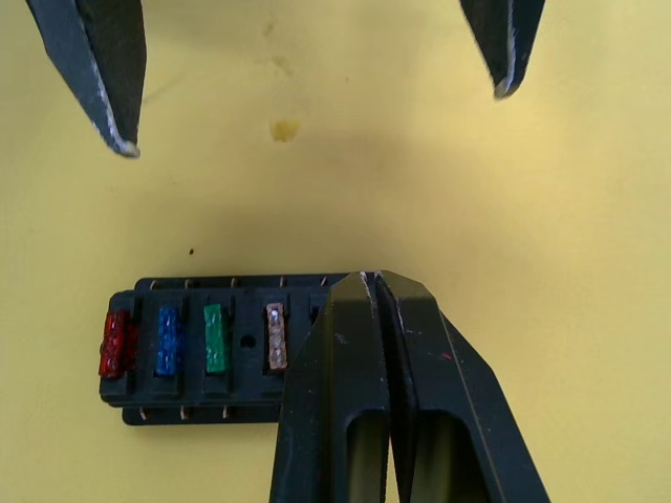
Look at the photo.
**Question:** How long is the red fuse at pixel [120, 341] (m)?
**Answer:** 0.020

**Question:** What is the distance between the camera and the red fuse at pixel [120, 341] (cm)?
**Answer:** 12.9

